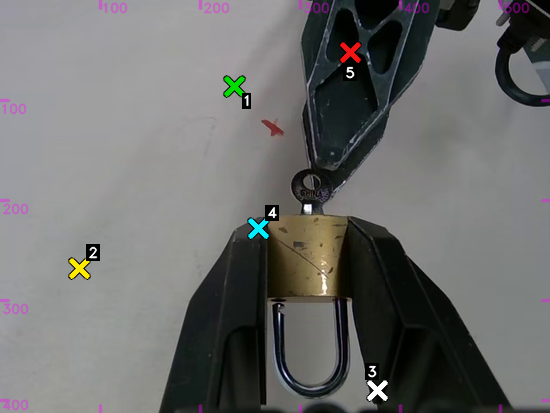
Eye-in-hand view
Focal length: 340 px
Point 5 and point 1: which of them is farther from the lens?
point 1

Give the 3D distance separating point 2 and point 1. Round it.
5 inches

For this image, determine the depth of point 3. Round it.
3 inches

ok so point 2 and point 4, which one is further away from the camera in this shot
point 2

